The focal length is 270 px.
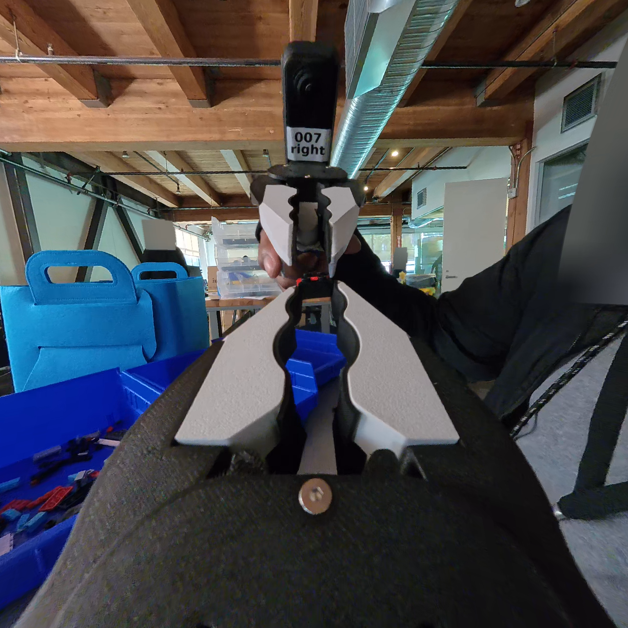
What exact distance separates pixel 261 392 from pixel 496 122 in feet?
16.33

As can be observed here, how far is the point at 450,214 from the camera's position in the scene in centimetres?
419.2

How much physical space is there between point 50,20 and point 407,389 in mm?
4369

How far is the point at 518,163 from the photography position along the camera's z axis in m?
3.79

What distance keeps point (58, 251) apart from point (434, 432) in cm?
65.7

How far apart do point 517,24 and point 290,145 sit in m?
4.10

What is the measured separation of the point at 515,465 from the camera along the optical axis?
0.06 m

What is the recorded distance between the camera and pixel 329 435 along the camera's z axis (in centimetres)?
44.5

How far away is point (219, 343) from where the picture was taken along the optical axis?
93mm

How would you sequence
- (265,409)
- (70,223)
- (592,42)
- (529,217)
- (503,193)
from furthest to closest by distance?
1. (70,223)
2. (503,193)
3. (529,217)
4. (592,42)
5. (265,409)

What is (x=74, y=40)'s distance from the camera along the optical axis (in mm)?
2694

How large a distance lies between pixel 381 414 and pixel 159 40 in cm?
363.2

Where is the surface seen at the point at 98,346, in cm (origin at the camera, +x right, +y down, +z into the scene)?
(-42.5, 6.3, 53.0)

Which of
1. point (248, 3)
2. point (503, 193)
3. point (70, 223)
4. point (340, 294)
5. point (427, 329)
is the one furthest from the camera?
point (70, 223)

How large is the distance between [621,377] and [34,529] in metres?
0.57

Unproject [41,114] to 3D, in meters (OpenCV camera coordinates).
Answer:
(-3.283, -2.405, 3.250)

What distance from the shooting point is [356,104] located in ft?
7.61

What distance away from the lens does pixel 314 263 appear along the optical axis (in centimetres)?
25.4

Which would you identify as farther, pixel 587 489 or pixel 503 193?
pixel 503 193

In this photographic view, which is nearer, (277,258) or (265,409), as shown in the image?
(265,409)

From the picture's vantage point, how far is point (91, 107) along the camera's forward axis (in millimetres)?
3260

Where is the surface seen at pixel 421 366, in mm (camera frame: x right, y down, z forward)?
(34, 16, 83)

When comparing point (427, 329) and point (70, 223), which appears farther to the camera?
point (70, 223)
